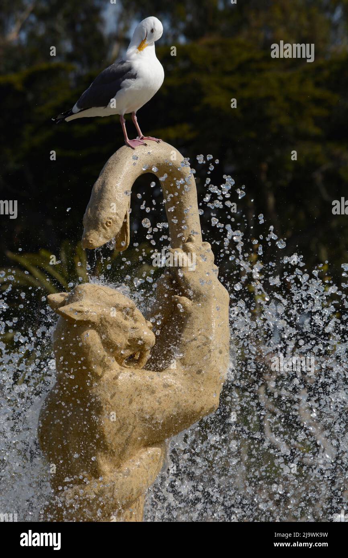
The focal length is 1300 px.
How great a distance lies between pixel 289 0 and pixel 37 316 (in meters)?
12.0

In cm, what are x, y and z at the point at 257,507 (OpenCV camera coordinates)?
(56, 154, 872)

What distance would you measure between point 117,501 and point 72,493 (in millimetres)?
197

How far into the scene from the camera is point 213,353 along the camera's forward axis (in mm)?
5996

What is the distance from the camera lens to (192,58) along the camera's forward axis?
2181 centimetres

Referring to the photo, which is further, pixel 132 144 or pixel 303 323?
pixel 303 323

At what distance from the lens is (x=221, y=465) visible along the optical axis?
9.26 meters

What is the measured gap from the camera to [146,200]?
21000 mm

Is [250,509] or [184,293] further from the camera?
[250,509]

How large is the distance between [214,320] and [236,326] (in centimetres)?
215

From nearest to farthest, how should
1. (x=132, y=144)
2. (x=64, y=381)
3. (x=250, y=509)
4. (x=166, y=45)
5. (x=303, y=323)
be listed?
(x=64, y=381)
(x=132, y=144)
(x=250, y=509)
(x=303, y=323)
(x=166, y=45)

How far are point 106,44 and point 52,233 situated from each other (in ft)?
33.9

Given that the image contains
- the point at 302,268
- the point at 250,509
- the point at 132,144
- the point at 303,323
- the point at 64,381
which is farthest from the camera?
the point at 302,268

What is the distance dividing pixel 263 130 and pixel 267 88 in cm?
71

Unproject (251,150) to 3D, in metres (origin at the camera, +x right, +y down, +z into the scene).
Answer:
(1.25, -2.06, 20.77)

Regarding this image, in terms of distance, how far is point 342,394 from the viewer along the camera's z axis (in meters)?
8.66

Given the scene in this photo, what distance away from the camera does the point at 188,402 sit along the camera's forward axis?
5.76 m

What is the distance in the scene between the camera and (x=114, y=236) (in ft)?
19.1

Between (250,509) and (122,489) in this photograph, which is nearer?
(122,489)

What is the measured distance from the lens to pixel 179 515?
7.34 metres

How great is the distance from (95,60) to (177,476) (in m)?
21.2

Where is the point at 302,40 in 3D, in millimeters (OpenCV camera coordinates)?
(2434, -4515, 24500)
